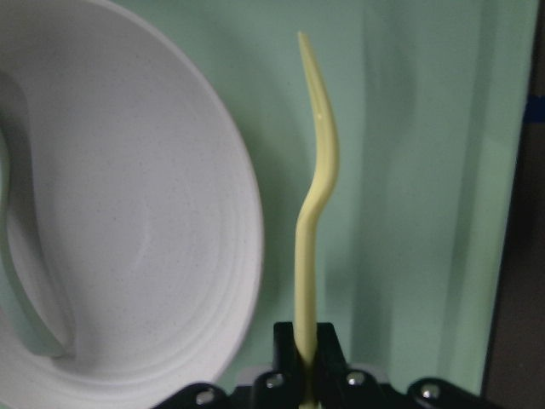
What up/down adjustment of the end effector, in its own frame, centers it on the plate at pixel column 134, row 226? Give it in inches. 1.8 inches up
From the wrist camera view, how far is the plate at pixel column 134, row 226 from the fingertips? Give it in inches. 3.7 inches
